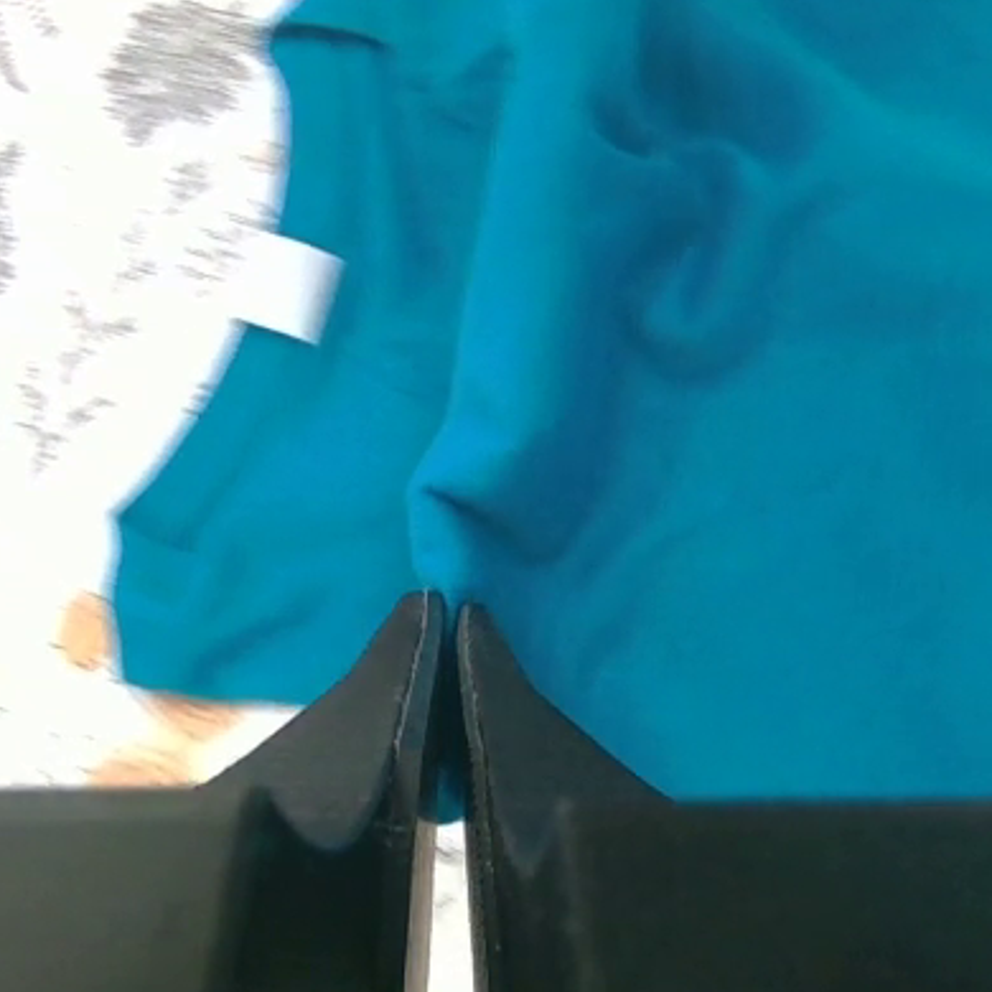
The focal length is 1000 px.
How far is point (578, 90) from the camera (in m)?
0.21
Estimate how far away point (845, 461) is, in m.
0.22
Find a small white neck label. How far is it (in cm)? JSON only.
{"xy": [283, 286], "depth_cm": 27.6}
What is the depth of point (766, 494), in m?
0.22
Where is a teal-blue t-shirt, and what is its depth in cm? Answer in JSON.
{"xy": [805, 344], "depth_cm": 22.4}
